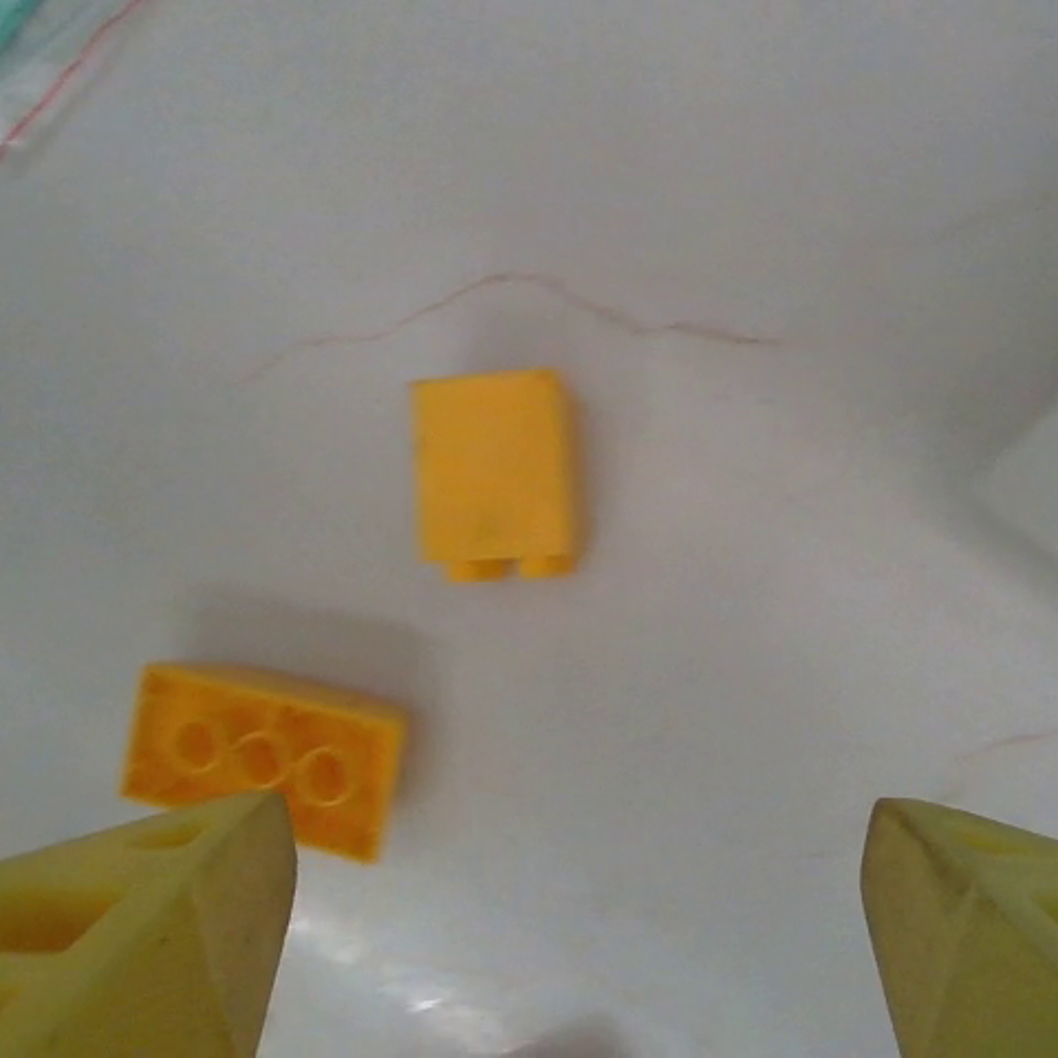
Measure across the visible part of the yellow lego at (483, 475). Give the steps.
Physical span ~ 3.2 cm
Opposite edges: (418, 480), (574, 470)
Span in the image = sqrt((574 - 418)**2 + (480 - 470)**2) = 156 px
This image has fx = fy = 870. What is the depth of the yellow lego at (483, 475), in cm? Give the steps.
Distance = focal length * physical span / span in the image = 870 * 3.2 / 156 = 17.8 cm
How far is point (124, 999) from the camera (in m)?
0.061
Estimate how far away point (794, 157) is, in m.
0.201
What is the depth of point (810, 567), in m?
0.196
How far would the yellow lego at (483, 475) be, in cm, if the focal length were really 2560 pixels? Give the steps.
Distance = focal length * physical span / span in the image = 2560 * 3.2 / 156 = 52.5 cm
